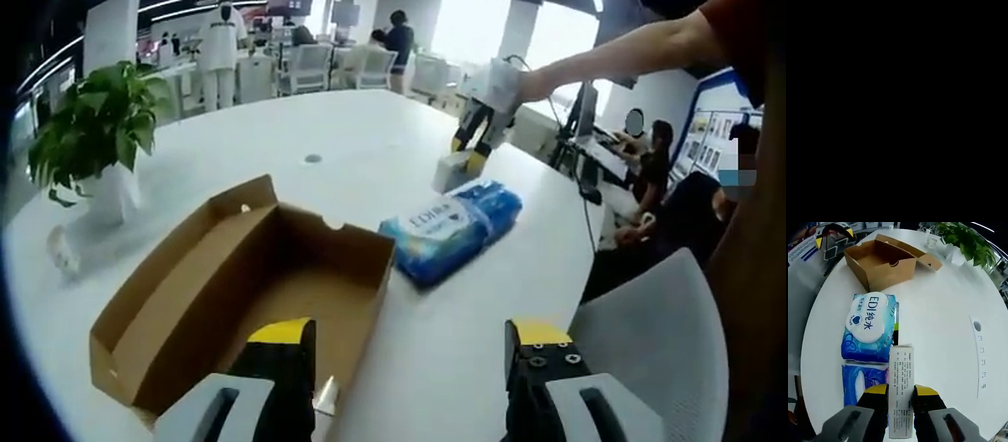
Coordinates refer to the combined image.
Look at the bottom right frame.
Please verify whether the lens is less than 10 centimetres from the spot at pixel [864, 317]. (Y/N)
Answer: N
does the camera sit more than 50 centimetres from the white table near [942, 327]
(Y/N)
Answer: N
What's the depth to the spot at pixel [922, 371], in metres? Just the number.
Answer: 0.200
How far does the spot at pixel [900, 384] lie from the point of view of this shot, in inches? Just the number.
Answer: 3.4
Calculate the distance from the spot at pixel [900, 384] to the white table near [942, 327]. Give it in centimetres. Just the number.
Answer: 20.5
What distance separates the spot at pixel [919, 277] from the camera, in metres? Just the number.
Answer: 0.307
